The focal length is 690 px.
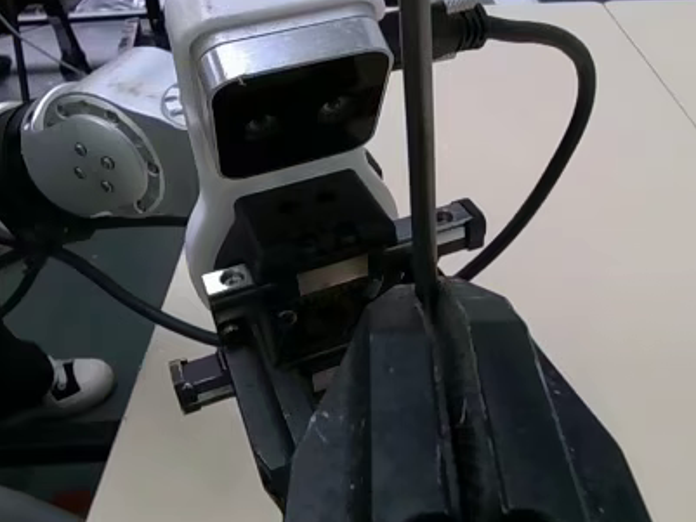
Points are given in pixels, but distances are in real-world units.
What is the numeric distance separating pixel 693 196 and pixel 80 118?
0.40m

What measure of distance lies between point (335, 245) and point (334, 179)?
0.067 feet

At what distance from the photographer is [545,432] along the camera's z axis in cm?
6.5

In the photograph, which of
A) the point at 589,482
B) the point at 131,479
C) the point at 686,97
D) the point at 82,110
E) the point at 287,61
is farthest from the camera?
the point at 686,97

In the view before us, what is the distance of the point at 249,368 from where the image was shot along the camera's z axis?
16.3cm

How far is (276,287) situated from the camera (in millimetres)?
161

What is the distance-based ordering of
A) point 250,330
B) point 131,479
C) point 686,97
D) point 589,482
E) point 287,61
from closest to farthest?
point 589,482 < point 287,61 < point 250,330 < point 131,479 < point 686,97

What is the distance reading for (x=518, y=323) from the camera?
0.08 m

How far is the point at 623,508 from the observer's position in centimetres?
6.1

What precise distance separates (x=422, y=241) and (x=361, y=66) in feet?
0.18

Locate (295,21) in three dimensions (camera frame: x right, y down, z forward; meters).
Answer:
(-0.010, -0.048, 0.134)

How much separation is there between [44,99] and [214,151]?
0.14 metres

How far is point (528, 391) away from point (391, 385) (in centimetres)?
1.4

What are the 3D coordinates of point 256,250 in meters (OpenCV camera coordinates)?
(-0.022, -0.002, 0.161)

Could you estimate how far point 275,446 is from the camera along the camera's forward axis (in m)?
0.15

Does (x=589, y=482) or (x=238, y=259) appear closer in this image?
(x=589, y=482)

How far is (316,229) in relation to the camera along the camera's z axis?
16.4 centimetres

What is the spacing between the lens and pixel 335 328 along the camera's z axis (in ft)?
0.56

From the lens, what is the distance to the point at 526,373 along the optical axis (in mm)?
72

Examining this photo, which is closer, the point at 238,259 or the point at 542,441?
the point at 542,441

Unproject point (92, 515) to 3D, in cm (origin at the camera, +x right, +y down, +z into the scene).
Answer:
(-11.6, 11.6, 31.1)

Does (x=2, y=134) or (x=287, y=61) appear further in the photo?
(x=2, y=134)

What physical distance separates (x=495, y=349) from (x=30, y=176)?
25.4 centimetres
